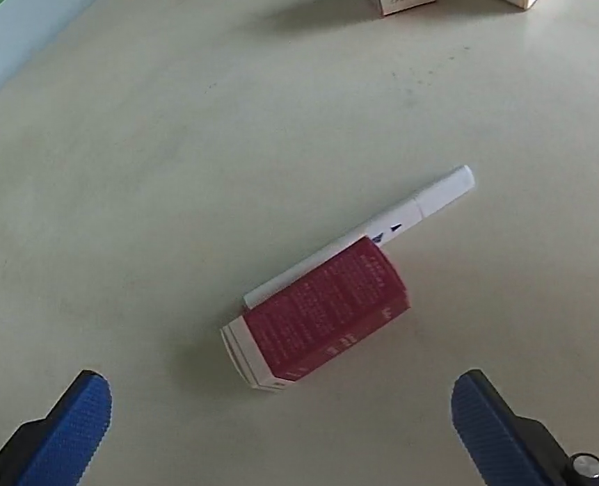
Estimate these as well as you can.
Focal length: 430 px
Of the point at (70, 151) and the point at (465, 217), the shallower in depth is the point at (465, 217).
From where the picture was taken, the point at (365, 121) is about 219 millimeters away.
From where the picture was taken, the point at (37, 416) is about 207 millimeters away.
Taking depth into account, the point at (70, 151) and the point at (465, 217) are 270 millimeters apart.
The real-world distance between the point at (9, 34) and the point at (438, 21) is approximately 427 millimeters.
